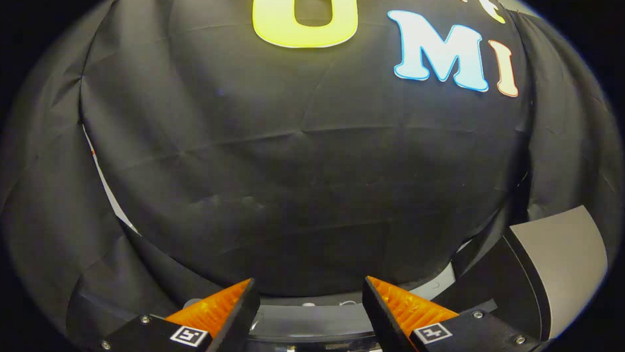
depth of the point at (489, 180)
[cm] 69.9
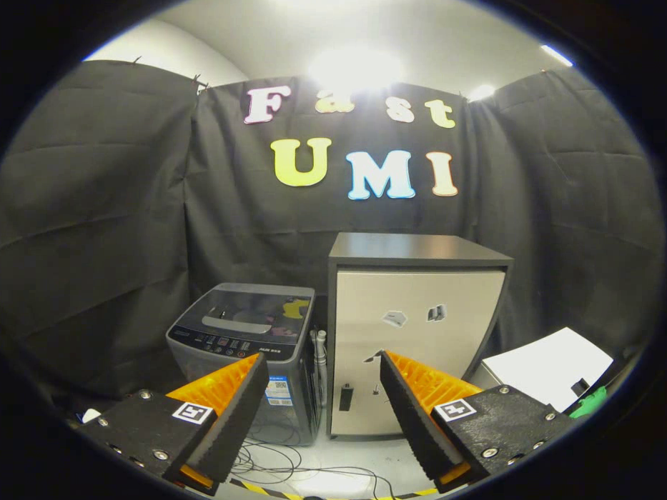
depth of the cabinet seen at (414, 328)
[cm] 44.7
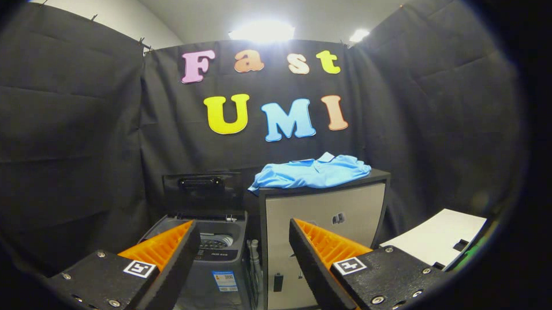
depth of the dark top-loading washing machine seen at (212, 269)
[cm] 38.6
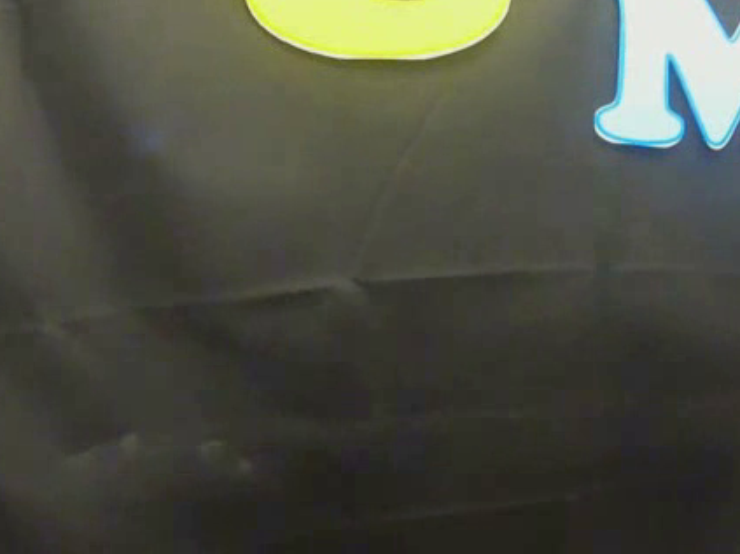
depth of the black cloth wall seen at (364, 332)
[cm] 64.1
